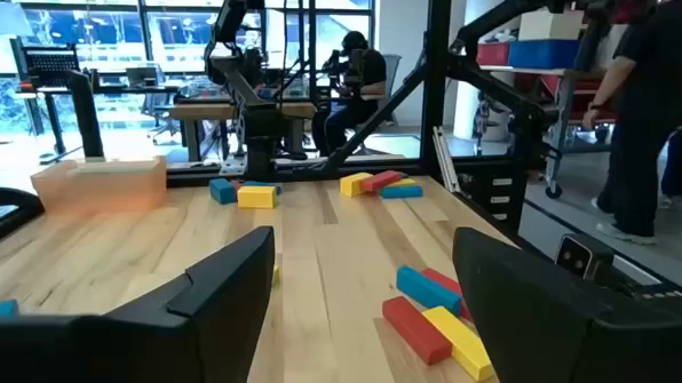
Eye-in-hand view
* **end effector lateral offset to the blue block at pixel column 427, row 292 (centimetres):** right by 8.5
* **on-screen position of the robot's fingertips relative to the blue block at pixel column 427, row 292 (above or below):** above
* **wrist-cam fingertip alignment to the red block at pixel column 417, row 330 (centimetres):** right by 6.3, then down by 17.9
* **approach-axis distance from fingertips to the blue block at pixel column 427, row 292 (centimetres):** 21.8
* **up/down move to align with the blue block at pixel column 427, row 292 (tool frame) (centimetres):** down by 17.8
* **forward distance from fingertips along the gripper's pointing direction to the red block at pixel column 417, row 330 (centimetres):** 16.4
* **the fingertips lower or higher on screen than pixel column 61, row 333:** higher
